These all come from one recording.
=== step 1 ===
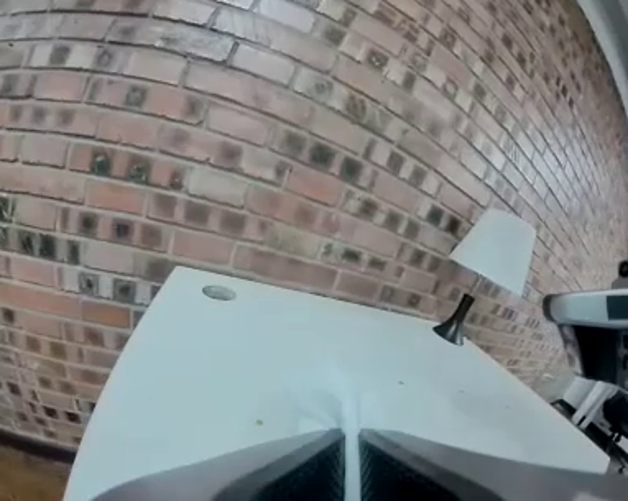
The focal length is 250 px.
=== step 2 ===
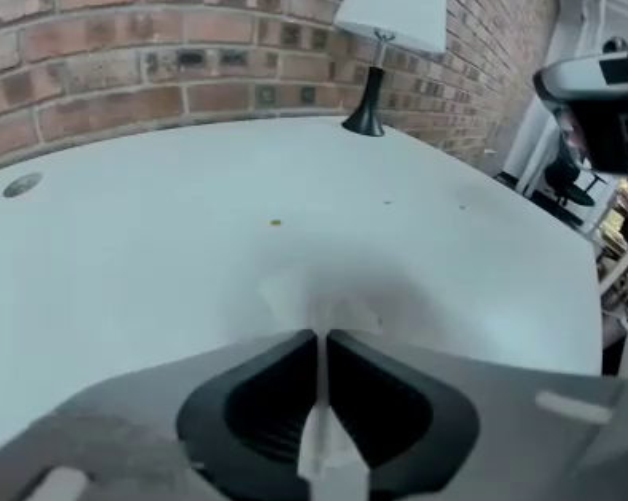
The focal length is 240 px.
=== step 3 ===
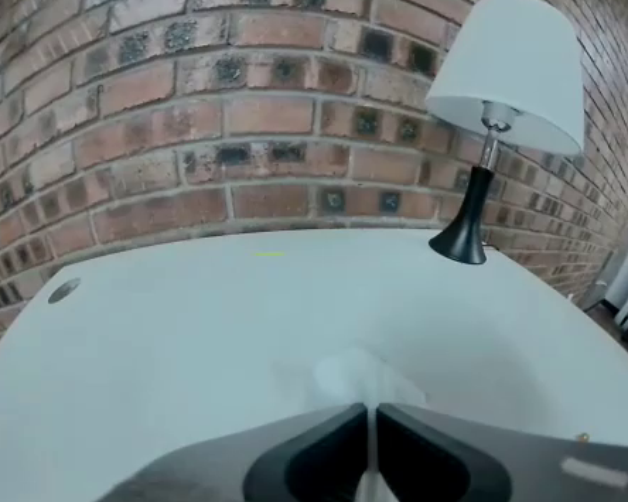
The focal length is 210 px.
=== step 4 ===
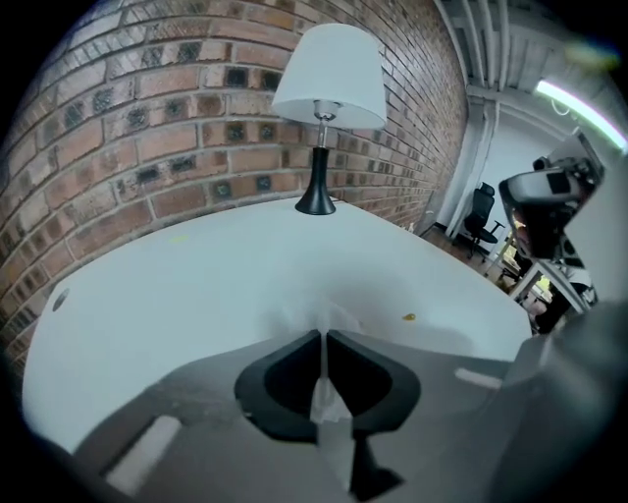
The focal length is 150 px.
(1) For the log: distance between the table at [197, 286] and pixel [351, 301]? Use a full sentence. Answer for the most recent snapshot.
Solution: The Euclidean distance from the table at [197, 286] to pixel [351, 301] measures 7 inches.
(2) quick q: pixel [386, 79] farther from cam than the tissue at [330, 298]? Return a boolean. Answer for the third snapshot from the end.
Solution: true
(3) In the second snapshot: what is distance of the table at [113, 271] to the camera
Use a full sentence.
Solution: The z-distance from the camera to the table at [113, 271] is 6 inches.
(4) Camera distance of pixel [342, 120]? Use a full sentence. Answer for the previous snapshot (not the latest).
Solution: Along the camera's viewing axis, pixel [342, 120] is 12 inches out.
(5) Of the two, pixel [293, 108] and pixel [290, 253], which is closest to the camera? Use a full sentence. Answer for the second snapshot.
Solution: Pixel [293, 108] and pixel [290, 253] differ in depth, and the closer of them is pixel [290, 253].
